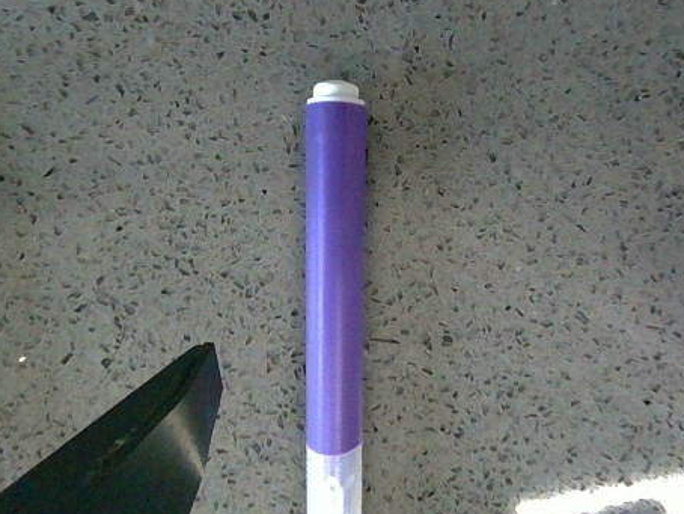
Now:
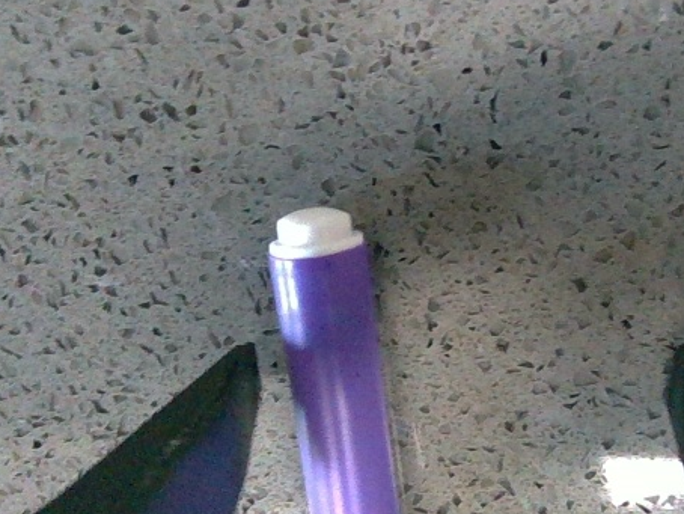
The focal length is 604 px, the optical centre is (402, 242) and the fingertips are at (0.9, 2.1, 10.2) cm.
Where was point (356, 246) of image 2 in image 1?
[360, 105]
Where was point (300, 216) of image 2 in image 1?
[329, 81]
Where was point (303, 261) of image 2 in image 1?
[327, 104]
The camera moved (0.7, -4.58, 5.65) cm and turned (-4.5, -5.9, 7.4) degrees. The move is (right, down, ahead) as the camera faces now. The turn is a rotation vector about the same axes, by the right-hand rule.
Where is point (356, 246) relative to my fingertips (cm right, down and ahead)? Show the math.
Match in image 1: (360, 105)
Lens distortion: small
Corrected for the turn = (360, 105) rotated by (4.5, 5.9, -7.4) degrees = (401, 57)
Shift in y = 57 − 246 = -189 px
Pixels from centre = 57 − 242 = -185 px
Depth = (focal length × move down − pixels from centre × move ahead) / shift = (604 × (-4.58) − (-185) × 5.65) / (-189) = (-2766.32 − (-1045.25)) / (-189) = -1721.07 / (-189) = 9.1 cm
Right of the camera = (x − centre x) × depth / focal length = (356 − 402) × 9.1 / 604 = -0.7 cm
Down from the camera = (y − centre y) × depth / focal length = (246 − 242) × 9.1 / 604 = 0.1 cm
From the fingertips = (right, down, depth) − fingertips = (-0.7, 0.1, 9.1) − (0.9, 2.1, 10.2) = (-1.6, -2.0, -1.1) cm
Would closing now pinch that exact spot? no
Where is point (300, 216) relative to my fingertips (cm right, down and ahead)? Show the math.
Match in image 1: (329, 81)
Lens distortion: small
Corrected for the turn = (329, 81) rotated by (4.5, 5.9, -7.4) degrees = (367, 38)
Shift in y = 38 − 216 = -178 px
Pixels from centre = 38 − 242 = -204 px
Depth = (focal length × move down − pixels from centre × move ahead) / shift = (604 × (-4.58) − (-204) × 5.65) / (-178) = (-2766.32 − (-1152.6)) / (-178) = -1613.72 / (-178) = 9.1 cm
Right of the camera = (x − centre x) × depth / focal length = (300 − 402) × 9.1 / 604 = -1.5 cm
Down from the camera = (y − centre y) × depth / focal length = (216 − 242) × 9.1 / 604 = -0.4 cm
From the fingertips = (right, down, depth) − fingertips = (-1.5, -0.4, 9.1) − (0.9, 2.1, 10.2) = (-2.4, -2.5, -1.1) cm
Would closing now pinch that exact spot? no
